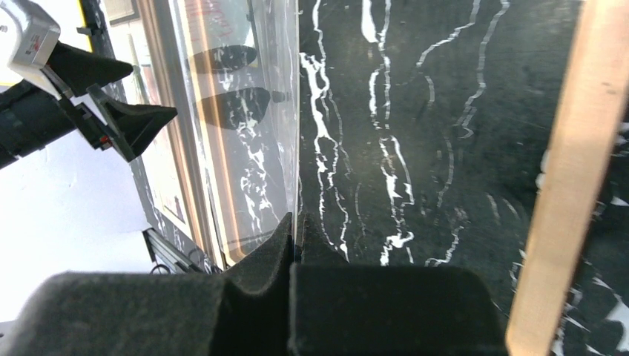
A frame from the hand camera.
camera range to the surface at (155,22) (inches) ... 15.7
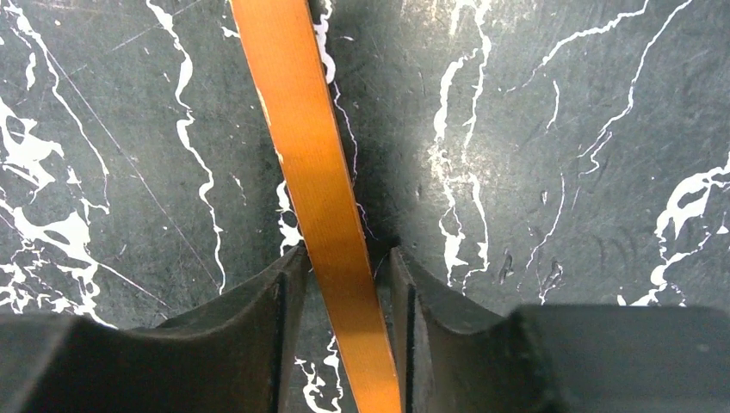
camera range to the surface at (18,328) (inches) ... 1.3
